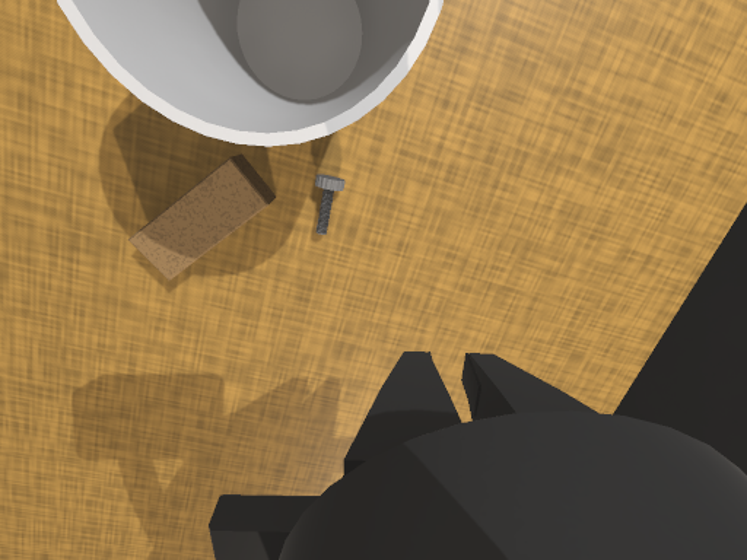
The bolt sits 4.4 in from the gripper's fingertips.
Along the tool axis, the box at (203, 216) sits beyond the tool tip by 3.2 in.
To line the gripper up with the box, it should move 3.9 in to the left and 0.9 in up.
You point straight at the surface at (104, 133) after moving 5.8 in to the left and 2.3 in up.
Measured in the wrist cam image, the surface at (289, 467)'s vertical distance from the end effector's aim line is 6.1 in down.
